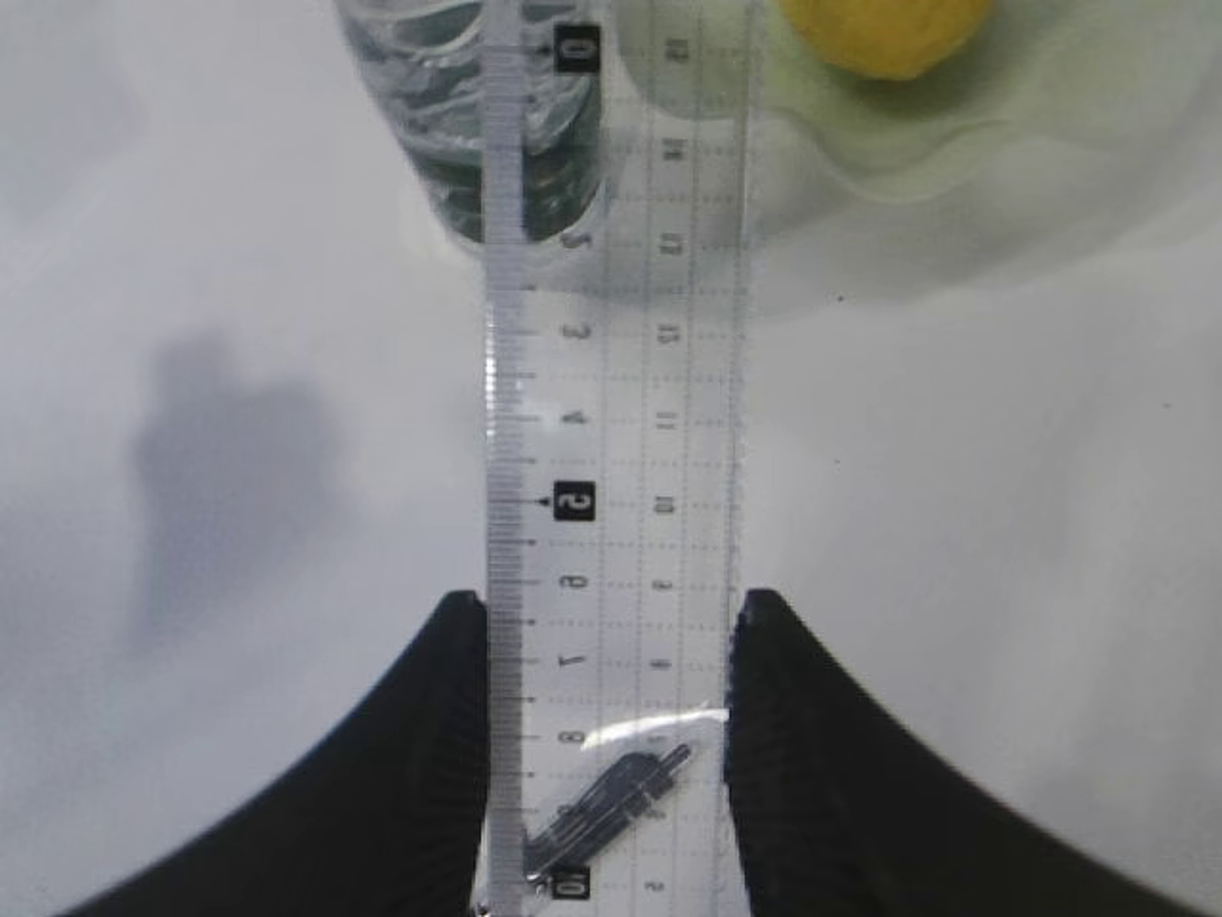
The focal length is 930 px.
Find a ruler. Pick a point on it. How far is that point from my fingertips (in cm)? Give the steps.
Where the fingertips would meet: at (605, 619), depth ≈ 12.1 cm
Ruler: at (617, 316), depth ≈ 11.0 cm
Ahead = object depth - fingertip depth = 11.0 - 12.1 = -1.1 cm
Right of the fingertips ≈ 0.2 cm
Down from the fingertips ≈ -3.8 cm
Straight-line distance = √(ahead² + right² + down²) = √((-1.1)² + 0.2² + (-3.8)²) = 4.0 cm
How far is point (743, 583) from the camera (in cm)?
29.5
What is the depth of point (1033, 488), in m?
0.294
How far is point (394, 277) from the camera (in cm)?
32.8
